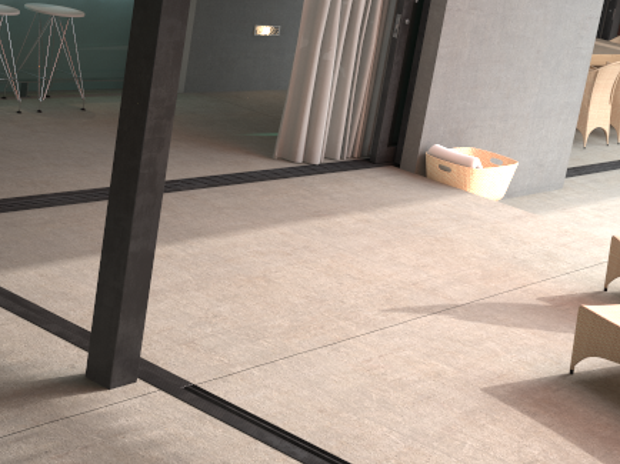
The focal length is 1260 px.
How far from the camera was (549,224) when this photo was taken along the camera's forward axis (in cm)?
753

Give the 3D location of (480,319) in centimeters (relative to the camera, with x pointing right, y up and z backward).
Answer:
(77, -39, -563)

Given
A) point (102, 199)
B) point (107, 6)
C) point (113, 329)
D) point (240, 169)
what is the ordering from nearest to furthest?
point (113, 329)
point (102, 199)
point (240, 169)
point (107, 6)

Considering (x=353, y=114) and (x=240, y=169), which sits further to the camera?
(x=353, y=114)

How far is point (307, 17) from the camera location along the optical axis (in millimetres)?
7710

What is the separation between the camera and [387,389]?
469 cm

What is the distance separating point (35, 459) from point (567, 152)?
22.7 ft

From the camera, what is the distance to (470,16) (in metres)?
8.23

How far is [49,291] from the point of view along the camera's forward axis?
16.8 feet

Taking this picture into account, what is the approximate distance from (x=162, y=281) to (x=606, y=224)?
459cm

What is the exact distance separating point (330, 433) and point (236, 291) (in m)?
1.34

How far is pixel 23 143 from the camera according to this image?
7265 millimetres

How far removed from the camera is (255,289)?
18.2ft

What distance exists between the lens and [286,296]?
217 inches

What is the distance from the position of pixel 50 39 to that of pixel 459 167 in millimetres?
2902

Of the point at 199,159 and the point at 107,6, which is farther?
the point at 107,6

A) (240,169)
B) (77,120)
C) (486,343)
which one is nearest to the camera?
(486,343)

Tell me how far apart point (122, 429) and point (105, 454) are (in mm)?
185

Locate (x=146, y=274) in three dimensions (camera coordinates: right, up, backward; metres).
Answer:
(-0.54, -0.14, -4.24)

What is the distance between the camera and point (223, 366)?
4.67 metres

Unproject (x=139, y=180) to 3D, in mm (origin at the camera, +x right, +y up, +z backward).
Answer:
(-540, 165, -4082)

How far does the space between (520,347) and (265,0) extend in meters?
5.25

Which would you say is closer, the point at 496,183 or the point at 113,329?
the point at 113,329
